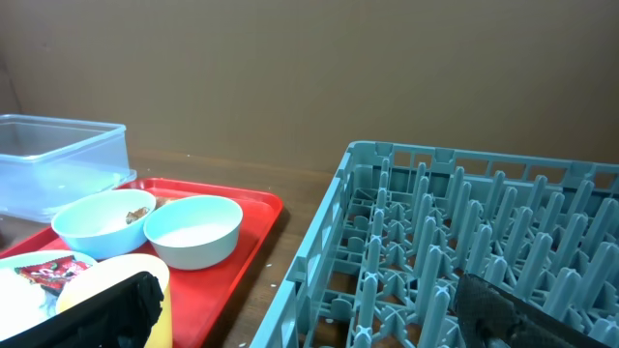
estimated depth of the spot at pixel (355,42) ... 53.9 cm
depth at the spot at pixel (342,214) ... 42.6 cm
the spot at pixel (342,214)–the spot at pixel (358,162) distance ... 13.0 cm
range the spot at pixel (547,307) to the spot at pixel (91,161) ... 63.6 cm
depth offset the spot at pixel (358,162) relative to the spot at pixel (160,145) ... -22.5 cm
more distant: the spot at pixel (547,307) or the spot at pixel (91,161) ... the spot at pixel (91,161)
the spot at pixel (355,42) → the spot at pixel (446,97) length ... 18.2 cm
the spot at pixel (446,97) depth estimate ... 53.2 cm
